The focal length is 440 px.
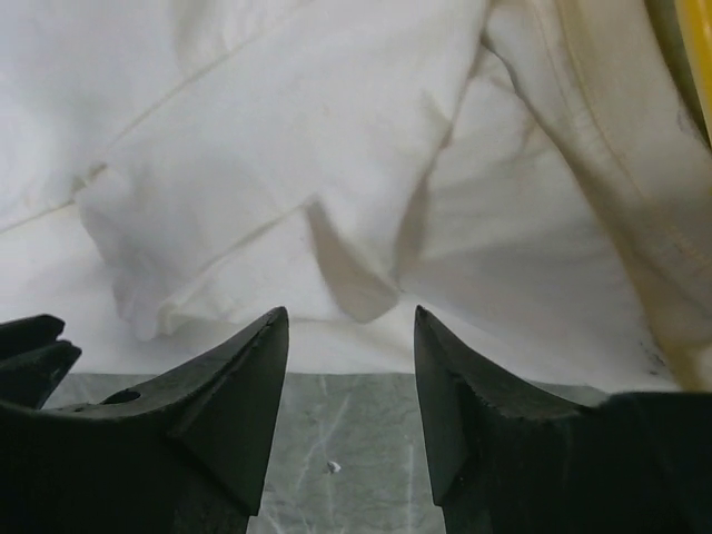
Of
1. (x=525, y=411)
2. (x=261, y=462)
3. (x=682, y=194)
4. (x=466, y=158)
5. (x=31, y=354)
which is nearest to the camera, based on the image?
(x=525, y=411)

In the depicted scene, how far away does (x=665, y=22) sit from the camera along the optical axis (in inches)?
4.82

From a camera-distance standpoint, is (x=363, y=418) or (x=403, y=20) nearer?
(x=403, y=20)

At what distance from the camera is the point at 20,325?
22.0cm

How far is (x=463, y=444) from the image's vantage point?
0.236 ft

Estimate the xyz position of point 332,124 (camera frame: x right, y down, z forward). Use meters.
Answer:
(-0.013, -0.058, 0.180)

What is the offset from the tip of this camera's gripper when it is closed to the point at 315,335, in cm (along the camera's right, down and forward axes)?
(-2.0, 1.7, 7.3)

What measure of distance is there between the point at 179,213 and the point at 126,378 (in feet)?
0.526

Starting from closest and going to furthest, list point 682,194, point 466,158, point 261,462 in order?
point 261,462 < point 682,194 < point 466,158

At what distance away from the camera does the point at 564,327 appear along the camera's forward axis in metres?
0.166

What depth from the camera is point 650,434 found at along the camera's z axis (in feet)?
0.105

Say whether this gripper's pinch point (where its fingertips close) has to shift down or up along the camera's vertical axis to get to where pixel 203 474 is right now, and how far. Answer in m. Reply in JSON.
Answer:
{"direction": "down", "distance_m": 0.017}

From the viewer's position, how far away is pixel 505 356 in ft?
0.593

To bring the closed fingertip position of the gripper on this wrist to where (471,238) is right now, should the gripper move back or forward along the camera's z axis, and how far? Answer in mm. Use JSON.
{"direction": "forward", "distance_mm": 22}

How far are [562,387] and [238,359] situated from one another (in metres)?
0.135

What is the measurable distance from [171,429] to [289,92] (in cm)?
15.6

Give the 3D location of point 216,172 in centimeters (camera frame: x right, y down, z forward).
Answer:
(-7.4, -4.6, 21.7)

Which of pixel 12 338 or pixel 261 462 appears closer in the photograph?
pixel 261 462

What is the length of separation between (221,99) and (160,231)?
0.091 m

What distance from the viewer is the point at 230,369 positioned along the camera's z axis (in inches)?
3.61

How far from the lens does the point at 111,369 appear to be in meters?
0.327

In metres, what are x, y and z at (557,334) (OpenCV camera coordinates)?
(0.074, 0.027, 0.168)

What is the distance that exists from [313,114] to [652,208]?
130 millimetres

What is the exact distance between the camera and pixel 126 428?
5.1 centimetres

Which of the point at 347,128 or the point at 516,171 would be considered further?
the point at 347,128

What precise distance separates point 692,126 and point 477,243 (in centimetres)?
7.5

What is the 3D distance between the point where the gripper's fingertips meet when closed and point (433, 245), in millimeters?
52
